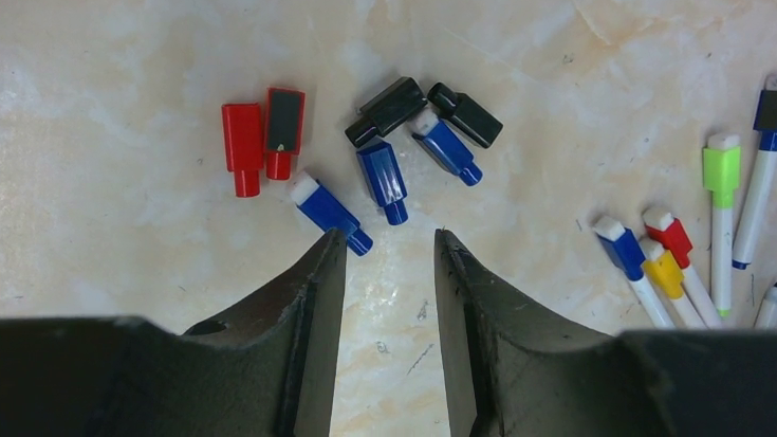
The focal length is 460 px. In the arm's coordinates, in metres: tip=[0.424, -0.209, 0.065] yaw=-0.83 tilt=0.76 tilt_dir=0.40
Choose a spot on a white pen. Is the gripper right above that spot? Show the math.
White pen: at (775, 304)
Going straight down, the gripper lands at: (356, 211)
Offset right in the image ≈ 0.283 m
Offset up in the image ≈ -0.085 m
Image right, in the arm's axes = (cos(yaw), sin(yaw)) = (cos(-0.83), sin(-0.83)) = (0.675, -0.738)
Image up, in the arm's axes = (-sin(yaw), cos(yaw)) = (0.738, 0.675)
Move = offset right · image right + offset up · image up = 0.283 · (0.675, -0.738) + (-0.085) · (0.738, 0.675) = (0.128, -0.266) m
Goal = tip + move = (0.424, -0.209) + (0.128, -0.266) = (0.552, -0.475) m
Length of the move = √(0.128² + (-0.266)²) = 0.295 m
Lined up (within 0.02 m)? 0.295 ≥ 0.02, so no
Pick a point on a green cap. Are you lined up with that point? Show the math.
Green cap: at (722, 151)
Going straight down, the gripper lands at: (356, 211)
Offset right in the image ≈ 0.194 m
Offset up in the image ≈ 0.020 m
Image right, in the arm's axes = (cos(yaw), sin(yaw)) = (cos(-0.83), sin(-0.83)) = (0.675, -0.738)
Image up, in the arm's axes = (-sin(yaw), cos(yaw)) = (0.738, 0.675)
Move = offset right · image right + offset up · image up = 0.194 · (0.675, -0.738) + 0.020 · (0.738, 0.675) = (0.146, -0.130) m
Goal = tip + move = (0.424, -0.209) + (0.146, -0.130) = (0.570, -0.339) m
Length of the move = √(0.146² + (-0.130)²) = 0.195 m
Lined up (within 0.02 m)? 0.195 ≥ 0.02, so no
